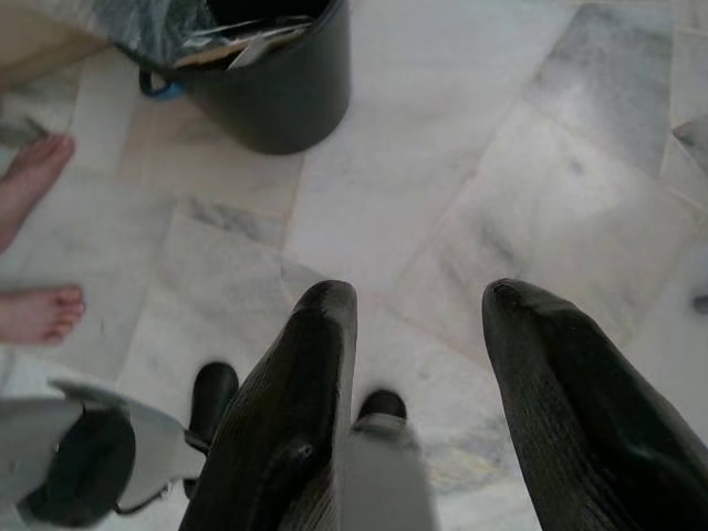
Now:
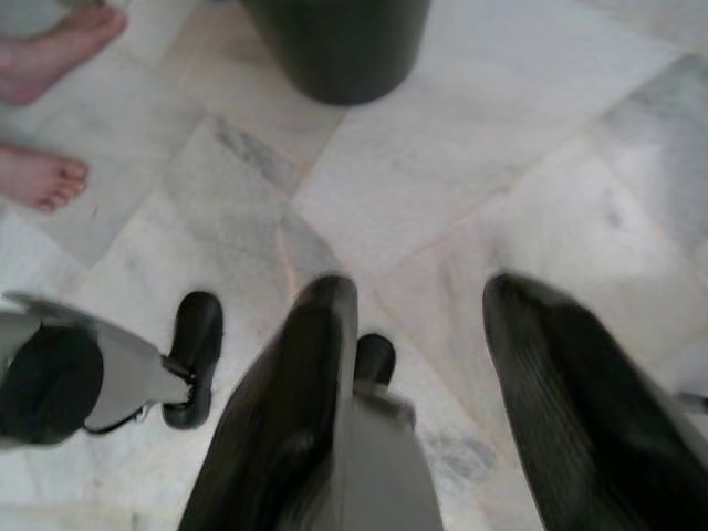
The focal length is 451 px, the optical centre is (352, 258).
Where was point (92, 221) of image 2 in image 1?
[102, 337]
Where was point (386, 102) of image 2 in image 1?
[339, 133]
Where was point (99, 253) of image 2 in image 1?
[118, 365]
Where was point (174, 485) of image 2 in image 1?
out of view
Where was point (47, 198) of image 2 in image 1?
[52, 330]
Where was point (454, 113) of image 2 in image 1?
[402, 123]
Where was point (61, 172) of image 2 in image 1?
[57, 300]
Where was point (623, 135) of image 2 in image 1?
[556, 91]
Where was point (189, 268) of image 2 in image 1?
[210, 347]
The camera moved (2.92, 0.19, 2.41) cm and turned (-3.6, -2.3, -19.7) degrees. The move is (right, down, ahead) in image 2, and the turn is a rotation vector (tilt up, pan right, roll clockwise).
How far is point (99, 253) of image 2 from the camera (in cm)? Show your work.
Same point in image 1: (118, 365)
Lens distortion: small
With the camera's turn undone = (118, 365) rotated by (3.6, 2.3, 19.7) degrees = (125, 255)
Shift in x = 125 − 99 = 26 px
Pixels from centre = 125 − 352 = -227 px
Depth = (focal length × move right − pixels from centre × move ahead) / shift = (451 × 2.92 − (-227) × 2.41) / 26 = (1316.92 − (-547.07)) / 26 = 1863.99 / 26 = 71.7 cm
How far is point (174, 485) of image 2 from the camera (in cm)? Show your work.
Same point in image 1: out of view, so can't triangulate
Depth ≈ 66.1 cm
